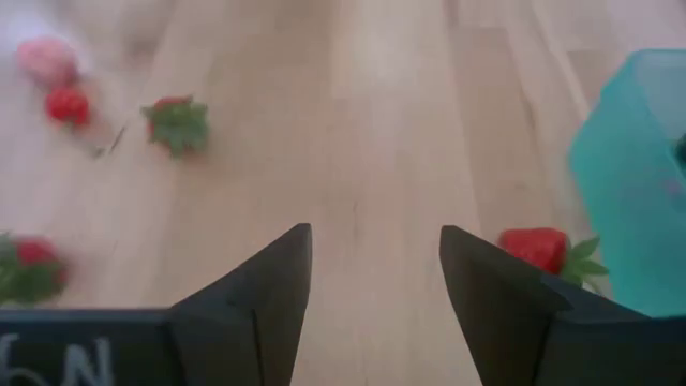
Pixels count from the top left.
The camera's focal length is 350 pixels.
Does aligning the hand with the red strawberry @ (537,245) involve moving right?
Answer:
yes
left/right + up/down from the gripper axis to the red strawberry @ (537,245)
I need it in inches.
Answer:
To center the red strawberry @ (537,245) on the tool axis, the gripper moves 3.6 in right and 1.3 in down.
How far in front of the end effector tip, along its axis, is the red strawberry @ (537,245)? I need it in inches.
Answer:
Projected onto the approach axis, the distance from the fingertips to the red strawberry @ (537,245) comes to 2.5 in.
